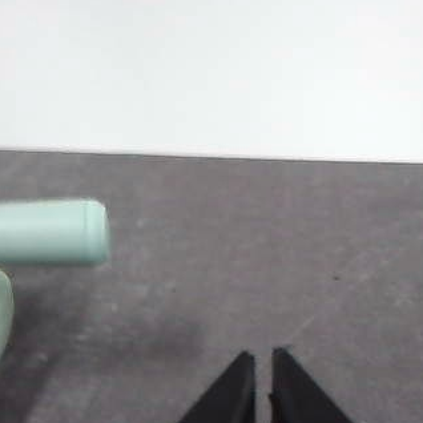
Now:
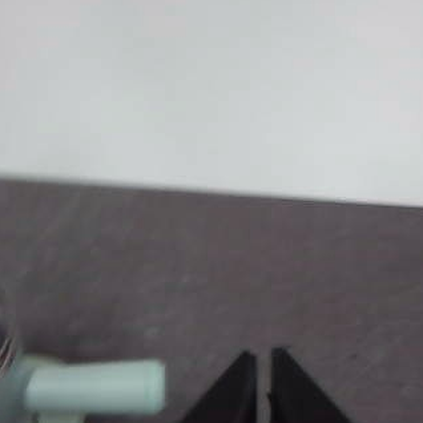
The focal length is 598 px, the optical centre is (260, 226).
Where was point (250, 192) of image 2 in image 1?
[213, 154]
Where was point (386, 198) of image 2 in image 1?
[359, 154]
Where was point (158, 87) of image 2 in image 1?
[109, 35]
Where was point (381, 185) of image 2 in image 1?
[352, 139]
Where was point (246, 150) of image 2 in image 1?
[207, 106]
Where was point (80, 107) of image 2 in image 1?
[23, 62]
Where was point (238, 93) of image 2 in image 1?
[195, 40]
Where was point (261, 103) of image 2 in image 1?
[220, 49]
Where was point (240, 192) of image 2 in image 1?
[202, 155]
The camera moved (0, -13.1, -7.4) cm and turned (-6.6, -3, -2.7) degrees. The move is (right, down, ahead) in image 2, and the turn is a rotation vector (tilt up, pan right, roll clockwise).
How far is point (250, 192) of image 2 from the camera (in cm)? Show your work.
Same point in image 1: (213, 154)
Lens distortion: small
With the camera's turn undone = (213, 154) rotated by (6.6, 3, 2.7) degrees = (249, 82)
Parallax in y = 82 - 192 = -110 px
Pixels from centre = 82 - 226 = -144 px
Depth = (focal length · move down - pixels from centre · move ahead) / parallax = (598 · (-13.1) - (-144) · (-7.4)) / (-110) = (-7833.8 - 1065.6) / (-110) = -8899.4 / (-110) = 80.9 cm
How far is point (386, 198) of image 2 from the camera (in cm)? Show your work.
Same point in image 1: (359, 154)
Lens distortion: small
With the camera's turn undone = (359, 154) rotated by (6.6, 3, 2.7) degrees = (399, 87)
Parallax in y = 87 - 198 = -111 px
Pixels from centre = 87 - 226 = -139 px
Depth = (focal length · move down - pixels from centre · move ahead) / parallax = (598 · (-13.1) - (-139) · (-7.4)) / (-111) = (-7833.8 - 1028.6) / (-111) = -8862.4 / (-111) = 79.8 cm
